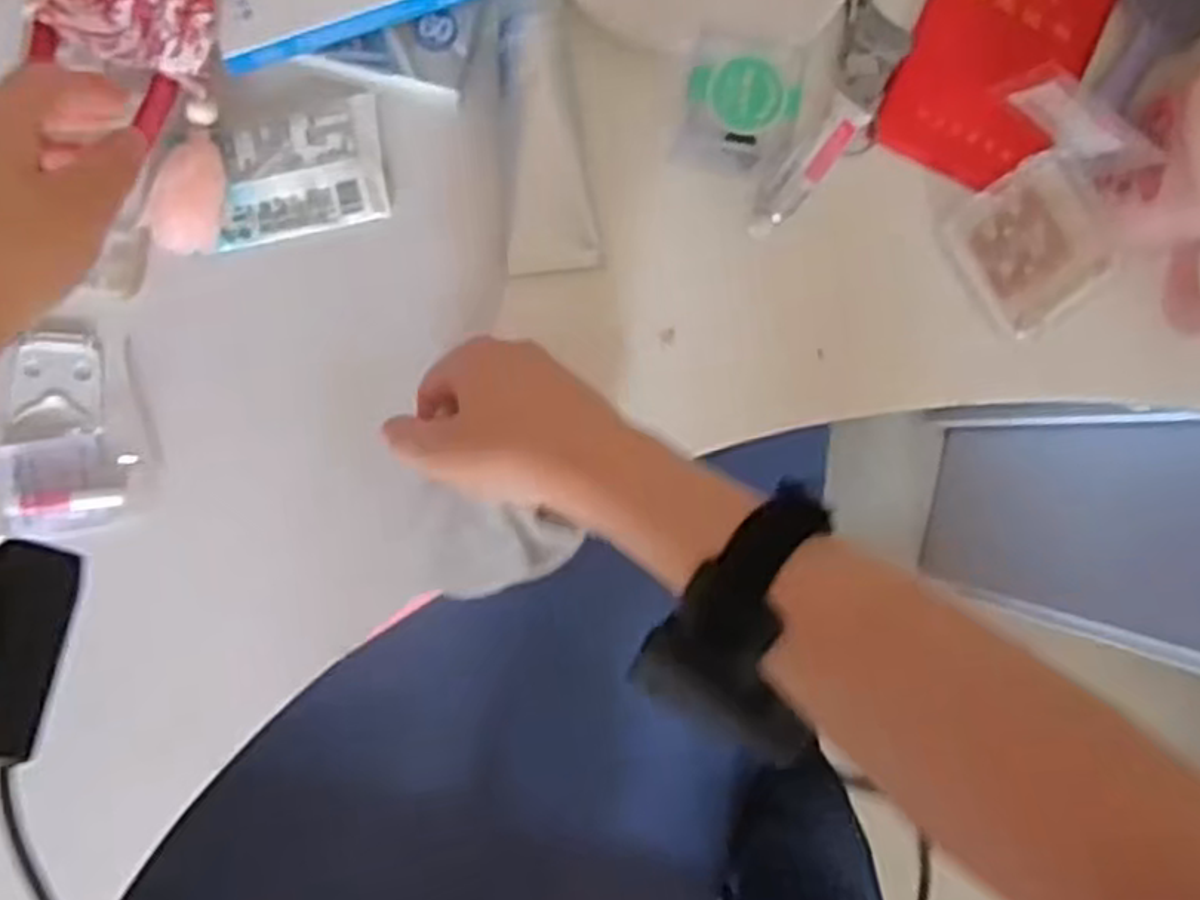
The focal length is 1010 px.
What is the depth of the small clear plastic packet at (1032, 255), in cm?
55.2
